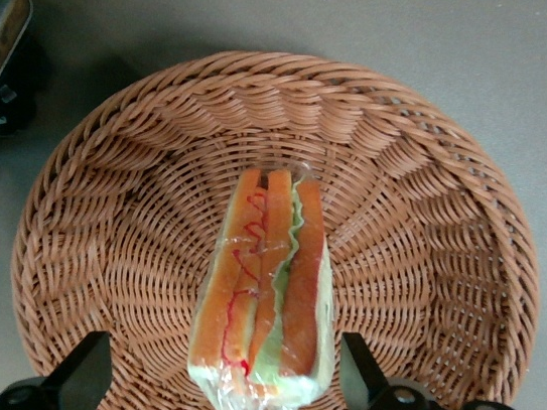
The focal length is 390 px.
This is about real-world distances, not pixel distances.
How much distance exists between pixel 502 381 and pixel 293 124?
18.3 cm

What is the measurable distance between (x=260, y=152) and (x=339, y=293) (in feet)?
0.33

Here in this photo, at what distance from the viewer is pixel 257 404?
0.14 meters

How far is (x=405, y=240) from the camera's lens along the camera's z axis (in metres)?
0.24

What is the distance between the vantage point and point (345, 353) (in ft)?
0.45

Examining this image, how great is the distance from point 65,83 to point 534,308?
29.5 centimetres

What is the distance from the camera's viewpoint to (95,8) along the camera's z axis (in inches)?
8.92

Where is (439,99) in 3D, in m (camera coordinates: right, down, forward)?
(0.097, -0.062, 0.234)

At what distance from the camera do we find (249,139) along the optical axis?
0.23 metres

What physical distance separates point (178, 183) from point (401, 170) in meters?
0.13

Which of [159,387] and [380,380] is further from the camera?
[159,387]

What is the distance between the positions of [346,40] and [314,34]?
0.02 meters

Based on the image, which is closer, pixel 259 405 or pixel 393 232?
pixel 259 405

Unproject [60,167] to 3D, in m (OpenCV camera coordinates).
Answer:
(-0.111, -0.020, 0.200)

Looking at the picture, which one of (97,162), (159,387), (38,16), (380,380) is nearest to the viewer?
(380,380)

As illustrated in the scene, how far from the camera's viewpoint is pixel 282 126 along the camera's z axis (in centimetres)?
22.4

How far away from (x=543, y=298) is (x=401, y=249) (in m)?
0.11

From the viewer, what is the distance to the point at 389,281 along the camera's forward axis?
247 mm

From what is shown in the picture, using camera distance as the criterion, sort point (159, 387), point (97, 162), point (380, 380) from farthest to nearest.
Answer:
point (159, 387)
point (97, 162)
point (380, 380)

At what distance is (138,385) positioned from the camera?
0.28m

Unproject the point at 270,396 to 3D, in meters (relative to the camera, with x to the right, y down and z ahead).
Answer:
(-0.001, 0.066, 0.133)

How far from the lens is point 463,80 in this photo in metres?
0.23

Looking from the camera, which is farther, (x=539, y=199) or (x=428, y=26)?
(x=539, y=199)
